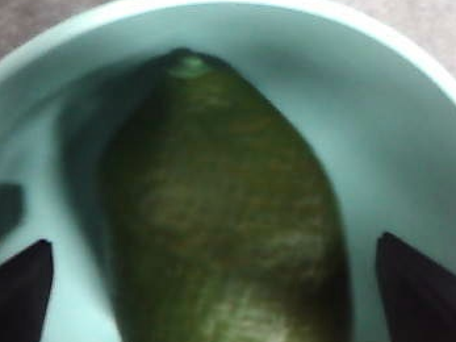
I need to line up with the bowl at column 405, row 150. How far sideways? In centimeters, please.
Answer:
right 4.1 cm
How far should the end effector advance along its axis to be level with the bowl? In centimeters, please.
Answer:
1.6 cm
left/right + up/down from the gripper axis to the avocado
In centimeters, please.
Answer:
right 0.1 cm / up 1.2 cm
Give the depth of the avocado relative to the camera. In centimeters, please.
Answer:
10.5 cm
